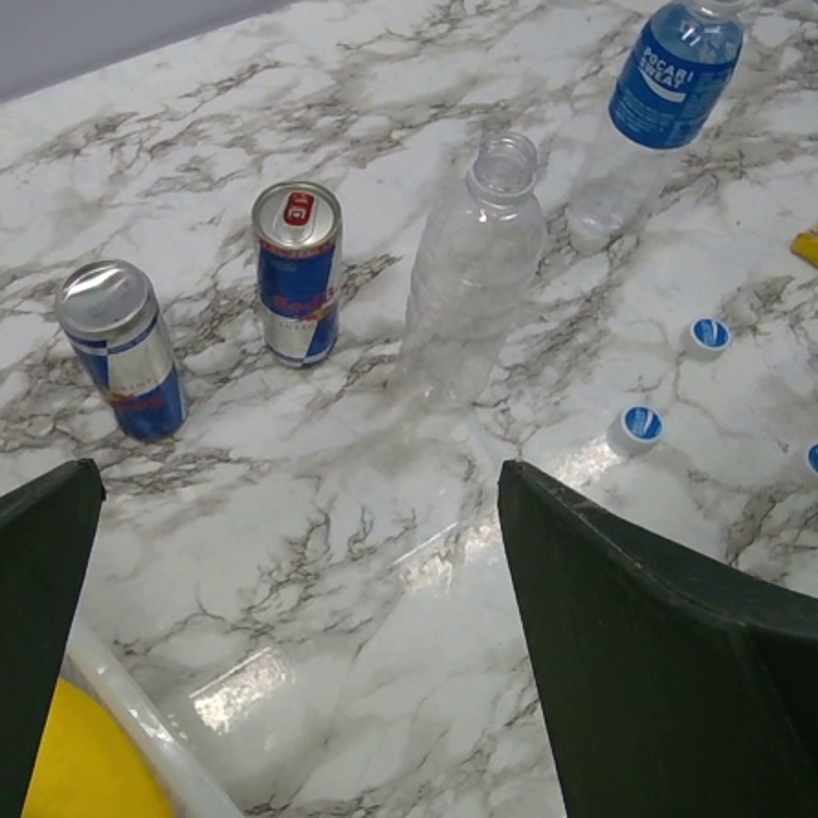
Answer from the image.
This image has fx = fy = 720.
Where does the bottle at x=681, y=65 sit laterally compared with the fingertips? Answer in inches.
8.8 inches to the right
